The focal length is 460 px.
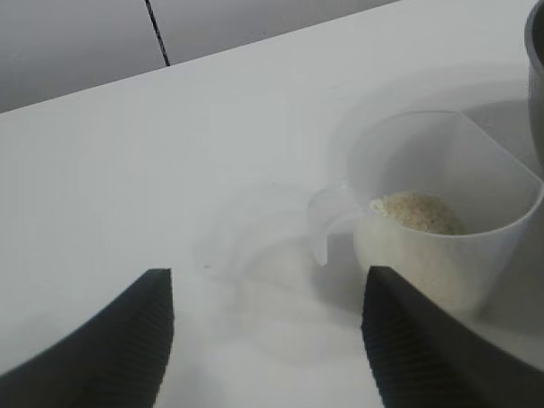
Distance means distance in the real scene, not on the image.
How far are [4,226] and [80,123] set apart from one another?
4.37 inches

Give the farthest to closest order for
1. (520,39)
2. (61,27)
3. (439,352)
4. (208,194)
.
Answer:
(61,27) > (520,39) > (208,194) > (439,352)

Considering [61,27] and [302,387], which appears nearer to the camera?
[302,387]

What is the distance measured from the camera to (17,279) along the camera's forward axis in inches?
10.77

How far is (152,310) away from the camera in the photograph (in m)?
0.104

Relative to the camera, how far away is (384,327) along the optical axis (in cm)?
10.7

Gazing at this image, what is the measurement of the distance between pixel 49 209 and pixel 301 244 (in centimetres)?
17.4

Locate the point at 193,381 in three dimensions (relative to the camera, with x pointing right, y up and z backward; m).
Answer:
(-0.036, -0.081, -0.216)

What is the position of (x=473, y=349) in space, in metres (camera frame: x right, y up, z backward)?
(0.035, -0.025, -0.081)

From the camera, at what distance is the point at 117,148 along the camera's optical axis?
34.8 cm

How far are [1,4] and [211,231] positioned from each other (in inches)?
12.67

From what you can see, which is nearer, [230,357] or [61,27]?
[230,357]

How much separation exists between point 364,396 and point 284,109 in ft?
0.723

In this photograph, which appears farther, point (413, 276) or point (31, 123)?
point (31, 123)

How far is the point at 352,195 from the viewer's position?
0.281m

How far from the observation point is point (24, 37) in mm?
444

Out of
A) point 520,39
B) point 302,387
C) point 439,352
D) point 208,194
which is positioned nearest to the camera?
point 439,352

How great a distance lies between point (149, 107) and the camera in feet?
1.251

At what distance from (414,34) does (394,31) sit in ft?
0.061

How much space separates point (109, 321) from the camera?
92mm

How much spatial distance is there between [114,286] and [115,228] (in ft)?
0.147

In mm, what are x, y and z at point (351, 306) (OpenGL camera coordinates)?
(39, -51, -230)

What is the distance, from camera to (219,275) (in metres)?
0.254
